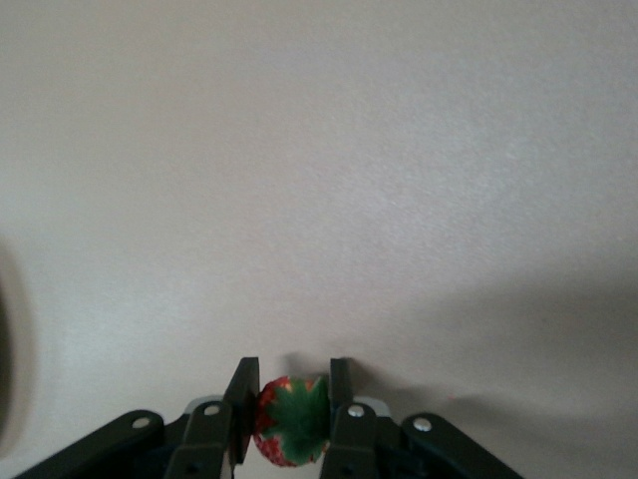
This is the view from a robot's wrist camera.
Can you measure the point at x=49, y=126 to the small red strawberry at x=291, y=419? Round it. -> The Euclidean distance from the point at x=49, y=126 to the small red strawberry at x=291, y=419 measures 10 inches.
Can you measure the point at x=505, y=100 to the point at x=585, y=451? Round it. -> The Euclidean distance from the point at x=505, y=100 to the point at x=585, y=451 measures 5 inches.
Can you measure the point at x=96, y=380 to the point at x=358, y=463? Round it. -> The Euclidean distance from the point at x=96, y=380 to the point at x=358, y=463 measures 9 inches.
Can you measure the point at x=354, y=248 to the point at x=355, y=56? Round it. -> The Euclidean distance from the point at x=354, y=248 to the point at x=355, y=56 measures 3 inches.
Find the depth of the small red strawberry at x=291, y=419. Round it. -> From where the picture was taken, the small red strawberry at x=291, y=419 is about 5 inches away.
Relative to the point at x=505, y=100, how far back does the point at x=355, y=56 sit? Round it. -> Taking the point at x=505, y=100 as the reference, the point at x=355, y=56 is farther away by 1 inch.
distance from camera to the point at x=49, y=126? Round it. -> The scene depth at the point at x=49, y=126 is 11 inches.
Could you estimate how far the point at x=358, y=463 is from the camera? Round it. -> The z-distance from the camera to the point at x=358, y=463 is 3 inches.
